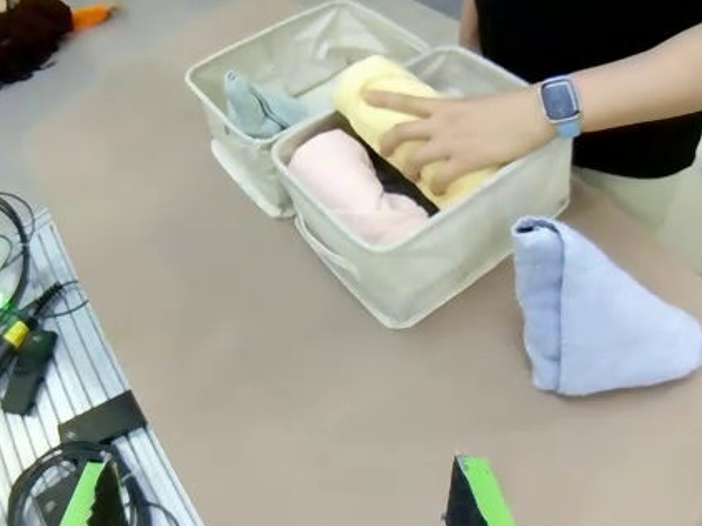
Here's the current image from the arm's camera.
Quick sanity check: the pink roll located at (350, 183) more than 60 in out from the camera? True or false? False
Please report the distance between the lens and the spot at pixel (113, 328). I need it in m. 0.725
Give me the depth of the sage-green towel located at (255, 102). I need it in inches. 26.3
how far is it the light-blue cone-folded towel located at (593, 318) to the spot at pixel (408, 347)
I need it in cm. 20.9
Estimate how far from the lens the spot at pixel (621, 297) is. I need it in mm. 498
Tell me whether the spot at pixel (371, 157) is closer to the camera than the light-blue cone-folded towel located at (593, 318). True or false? False
